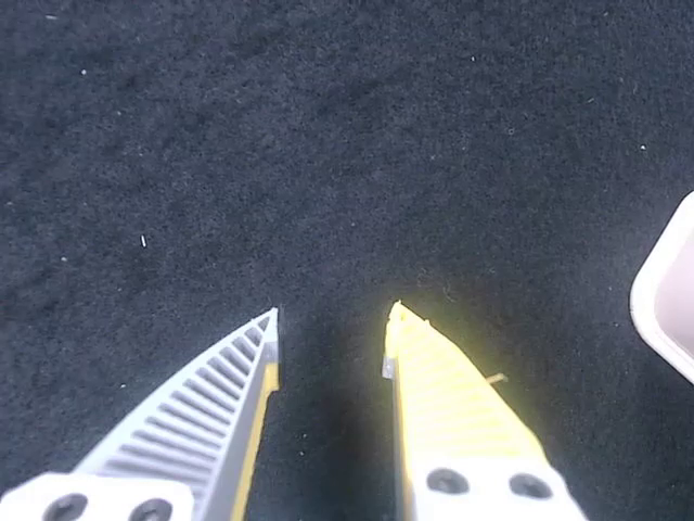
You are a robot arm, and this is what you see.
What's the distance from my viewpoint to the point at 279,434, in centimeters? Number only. 15.1
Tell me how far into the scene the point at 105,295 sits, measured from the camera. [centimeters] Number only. 14.5
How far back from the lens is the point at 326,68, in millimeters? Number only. 166
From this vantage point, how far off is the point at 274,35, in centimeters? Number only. 16.3
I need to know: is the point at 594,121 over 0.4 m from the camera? No.
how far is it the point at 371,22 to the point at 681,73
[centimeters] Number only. 13.1
